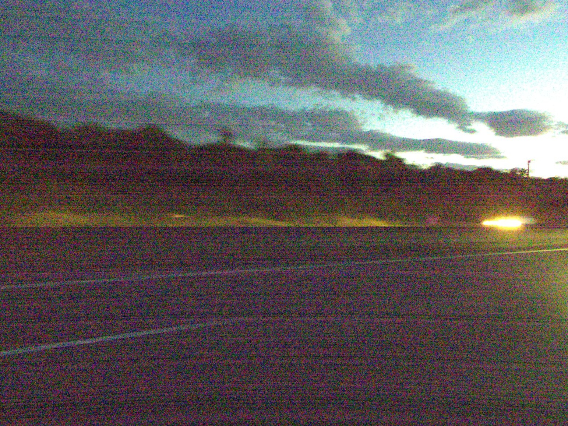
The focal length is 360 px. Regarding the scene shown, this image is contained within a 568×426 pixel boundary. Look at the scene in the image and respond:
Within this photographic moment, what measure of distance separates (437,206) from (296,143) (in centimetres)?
2191

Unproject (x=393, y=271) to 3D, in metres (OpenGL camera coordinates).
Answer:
(2.79, -1.44, -9.18)

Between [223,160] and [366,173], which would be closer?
[223,160]

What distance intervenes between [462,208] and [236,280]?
51.6 m

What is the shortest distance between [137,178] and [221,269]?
2723 cm

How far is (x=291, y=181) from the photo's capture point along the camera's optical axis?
39.7 m

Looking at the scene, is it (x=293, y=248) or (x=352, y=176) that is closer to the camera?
(x=293, y=248)

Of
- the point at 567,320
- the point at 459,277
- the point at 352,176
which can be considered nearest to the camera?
the point at 567,320

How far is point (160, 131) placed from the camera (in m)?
38.2

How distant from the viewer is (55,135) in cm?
3310

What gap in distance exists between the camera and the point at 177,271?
859cm

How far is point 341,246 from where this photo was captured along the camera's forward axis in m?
12.4

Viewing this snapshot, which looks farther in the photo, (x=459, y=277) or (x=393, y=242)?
(x=393, y=242)

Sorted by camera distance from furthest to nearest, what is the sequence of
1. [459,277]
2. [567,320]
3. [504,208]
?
[504,208] → [459,277] → [567,320]

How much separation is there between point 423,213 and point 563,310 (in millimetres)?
41908

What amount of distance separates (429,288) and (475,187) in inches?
2252

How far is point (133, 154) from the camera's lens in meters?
33.4

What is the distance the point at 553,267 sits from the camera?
10.6 metres

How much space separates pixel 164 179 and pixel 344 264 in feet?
90.8

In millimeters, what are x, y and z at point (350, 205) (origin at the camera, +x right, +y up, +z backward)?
(7628, 841, -41528)

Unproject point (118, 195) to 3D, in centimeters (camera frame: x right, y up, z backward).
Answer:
(-1364, 139, -3021)

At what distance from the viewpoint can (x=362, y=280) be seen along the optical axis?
7.92 m

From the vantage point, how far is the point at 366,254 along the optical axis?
12820 mm
